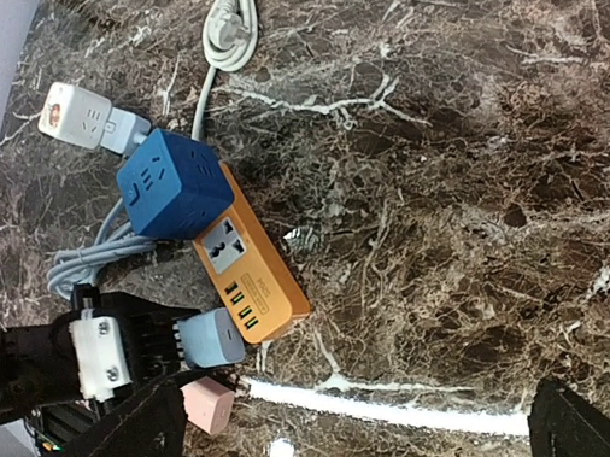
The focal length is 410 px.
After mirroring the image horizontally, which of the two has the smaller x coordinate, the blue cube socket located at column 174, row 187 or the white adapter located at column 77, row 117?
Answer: the blue cube socket
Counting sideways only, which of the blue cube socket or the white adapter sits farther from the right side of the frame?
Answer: the white adapter
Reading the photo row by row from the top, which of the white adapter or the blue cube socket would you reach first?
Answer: the white adapter
